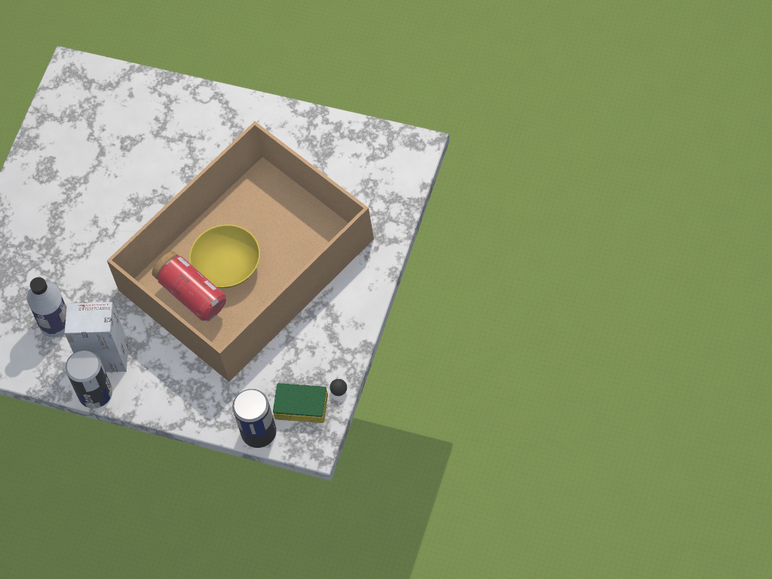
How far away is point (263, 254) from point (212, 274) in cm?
10.4

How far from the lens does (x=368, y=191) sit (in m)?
4.39

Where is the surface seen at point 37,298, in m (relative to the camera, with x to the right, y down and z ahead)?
(-0.646, 0.016, 4.182)

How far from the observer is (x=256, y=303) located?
168.85 inches

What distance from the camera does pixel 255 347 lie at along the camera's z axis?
421.7 centimetres

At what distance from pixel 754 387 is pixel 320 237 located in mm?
1218

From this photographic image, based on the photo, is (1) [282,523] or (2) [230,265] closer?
(2) [230,265]

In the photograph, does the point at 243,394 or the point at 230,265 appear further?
the point at 230,265

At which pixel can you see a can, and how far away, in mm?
(254, 418), 4044 mm

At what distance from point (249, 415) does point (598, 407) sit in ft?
4.05

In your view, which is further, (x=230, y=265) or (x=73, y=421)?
(x=73, y=421)

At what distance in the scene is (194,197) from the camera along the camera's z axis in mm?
4327

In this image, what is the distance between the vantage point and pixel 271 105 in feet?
14.77

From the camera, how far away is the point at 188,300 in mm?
4217

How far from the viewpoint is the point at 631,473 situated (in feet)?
16.30

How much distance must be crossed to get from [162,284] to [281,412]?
0.34 meters

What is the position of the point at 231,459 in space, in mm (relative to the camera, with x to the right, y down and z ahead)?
(-346, 381, 5060)

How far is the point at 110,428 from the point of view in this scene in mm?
5120
